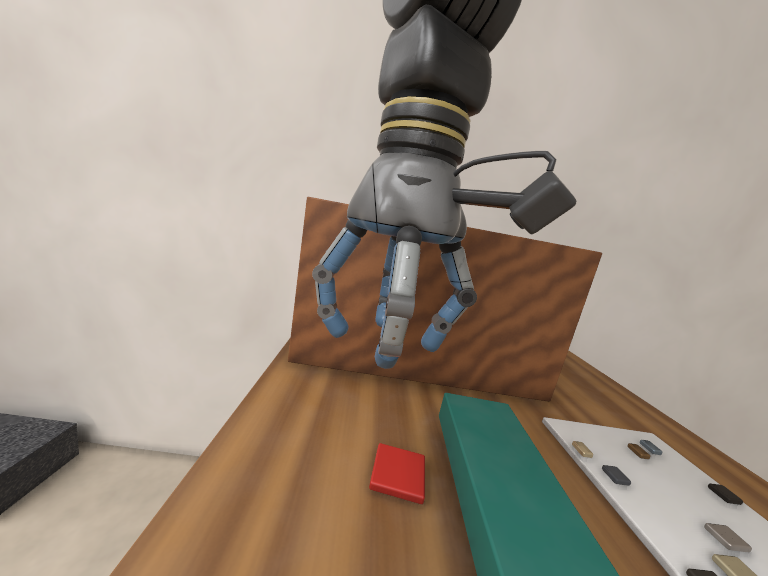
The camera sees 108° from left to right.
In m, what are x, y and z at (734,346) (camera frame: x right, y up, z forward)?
(1.286, -0.215, 1.029)

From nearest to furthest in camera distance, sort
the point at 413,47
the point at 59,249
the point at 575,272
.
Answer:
the point at 413,47
the point at 575,272
the point at 59,249

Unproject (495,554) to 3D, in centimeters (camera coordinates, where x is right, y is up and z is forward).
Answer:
(6.0, -14.3, 15.1)

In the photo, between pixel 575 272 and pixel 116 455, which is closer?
pixel 575 272

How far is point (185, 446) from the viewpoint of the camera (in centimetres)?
106.7

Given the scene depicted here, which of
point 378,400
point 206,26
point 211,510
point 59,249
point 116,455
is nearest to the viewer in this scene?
point 211,510

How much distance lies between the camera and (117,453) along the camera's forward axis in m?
1.03

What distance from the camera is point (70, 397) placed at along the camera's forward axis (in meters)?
1.01

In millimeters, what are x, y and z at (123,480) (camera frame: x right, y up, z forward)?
(-877, -648, 945)

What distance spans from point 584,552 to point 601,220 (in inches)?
40.56

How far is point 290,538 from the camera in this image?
7.08 inches

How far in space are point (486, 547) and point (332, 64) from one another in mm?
1031

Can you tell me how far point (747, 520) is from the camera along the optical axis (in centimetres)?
25.1

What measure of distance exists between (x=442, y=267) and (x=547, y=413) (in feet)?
0.80

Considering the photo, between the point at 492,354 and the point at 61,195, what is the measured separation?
1.28 meters

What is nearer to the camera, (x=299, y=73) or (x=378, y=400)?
(x=378, y=400)

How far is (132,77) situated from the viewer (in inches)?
31.21

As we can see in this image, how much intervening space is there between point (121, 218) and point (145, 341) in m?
0.41

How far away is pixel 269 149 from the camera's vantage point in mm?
843

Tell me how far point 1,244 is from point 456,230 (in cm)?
144.2

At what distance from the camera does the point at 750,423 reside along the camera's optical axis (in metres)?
1.11

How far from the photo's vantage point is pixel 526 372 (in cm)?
39.5

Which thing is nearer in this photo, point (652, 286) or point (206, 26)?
point (206, 26)
